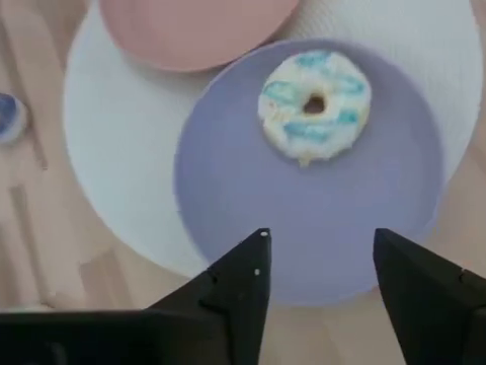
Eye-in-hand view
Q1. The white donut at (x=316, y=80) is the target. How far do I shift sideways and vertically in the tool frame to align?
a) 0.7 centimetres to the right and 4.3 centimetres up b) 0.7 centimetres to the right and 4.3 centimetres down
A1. a)

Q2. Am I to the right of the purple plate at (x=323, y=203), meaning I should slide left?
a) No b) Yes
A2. a)

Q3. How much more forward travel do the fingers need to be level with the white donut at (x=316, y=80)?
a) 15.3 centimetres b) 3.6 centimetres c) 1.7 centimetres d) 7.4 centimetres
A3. a)

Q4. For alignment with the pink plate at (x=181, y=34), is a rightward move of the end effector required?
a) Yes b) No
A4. b)

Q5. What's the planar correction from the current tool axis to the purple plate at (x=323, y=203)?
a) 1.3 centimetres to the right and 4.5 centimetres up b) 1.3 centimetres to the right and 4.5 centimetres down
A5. b)

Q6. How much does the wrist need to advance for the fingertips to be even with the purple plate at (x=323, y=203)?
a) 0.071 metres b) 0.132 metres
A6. b)

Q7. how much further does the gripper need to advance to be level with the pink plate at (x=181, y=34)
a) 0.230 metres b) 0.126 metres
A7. a)

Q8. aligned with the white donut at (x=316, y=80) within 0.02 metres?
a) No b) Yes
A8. a)

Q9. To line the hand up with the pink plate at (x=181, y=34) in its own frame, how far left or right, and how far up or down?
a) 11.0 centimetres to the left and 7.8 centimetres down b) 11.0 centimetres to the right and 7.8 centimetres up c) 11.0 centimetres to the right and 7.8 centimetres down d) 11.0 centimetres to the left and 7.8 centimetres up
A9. d)

